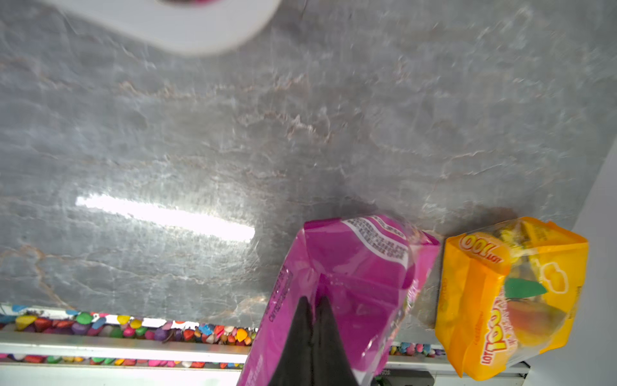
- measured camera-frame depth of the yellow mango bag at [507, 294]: 23.5 cm.
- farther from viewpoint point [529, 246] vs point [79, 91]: Point [529, 246].
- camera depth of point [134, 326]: 19.4 cm.
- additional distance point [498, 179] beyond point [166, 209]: 9.5 cm.
